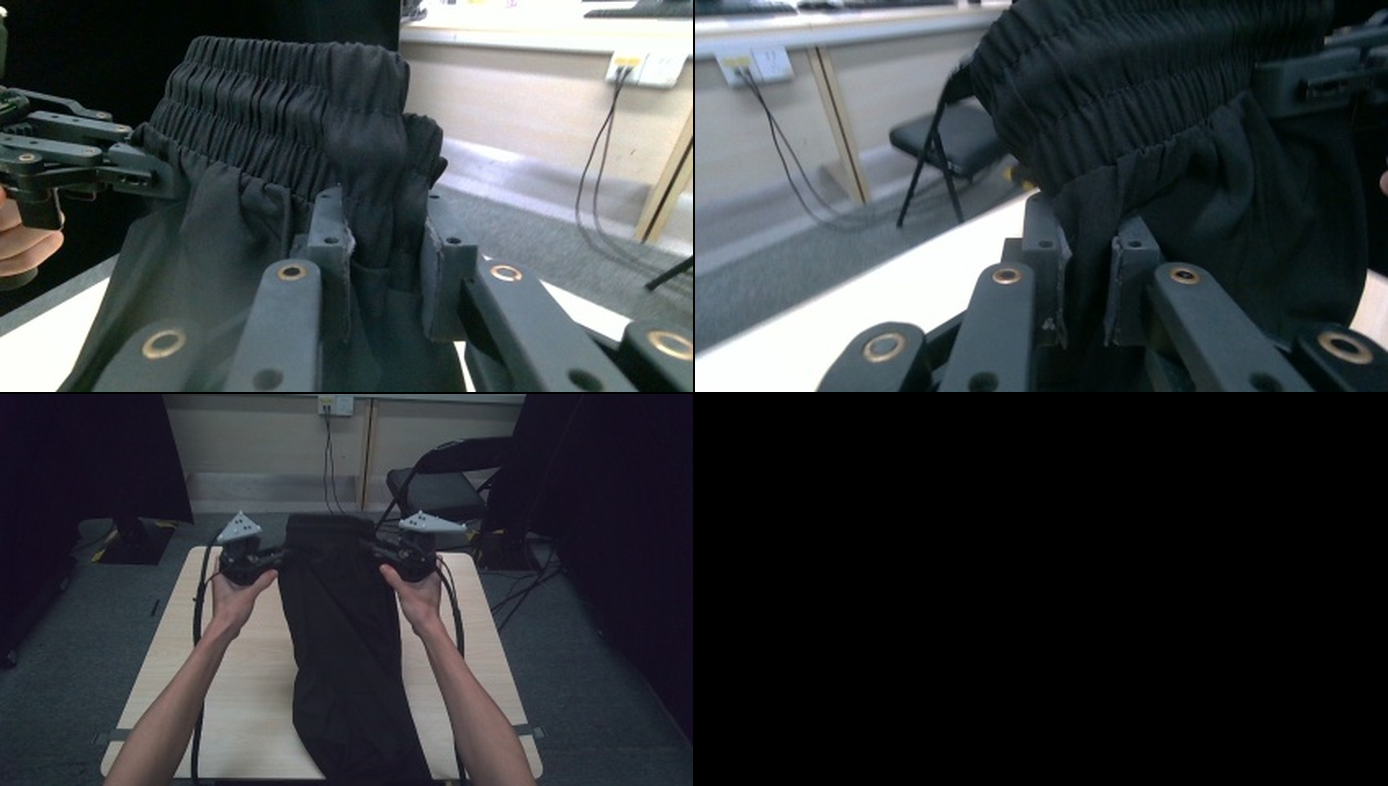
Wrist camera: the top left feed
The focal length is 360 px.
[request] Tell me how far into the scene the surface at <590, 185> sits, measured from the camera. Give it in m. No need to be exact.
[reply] ~1.37 m
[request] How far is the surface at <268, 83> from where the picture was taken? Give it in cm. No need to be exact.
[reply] ~14 cm
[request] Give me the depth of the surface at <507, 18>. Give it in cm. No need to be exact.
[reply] ~130 cm
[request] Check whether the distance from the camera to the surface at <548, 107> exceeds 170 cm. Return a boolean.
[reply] false
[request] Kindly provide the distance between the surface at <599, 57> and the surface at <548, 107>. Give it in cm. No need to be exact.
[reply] ~22 cm
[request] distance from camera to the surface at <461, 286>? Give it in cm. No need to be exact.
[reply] ~8 cm
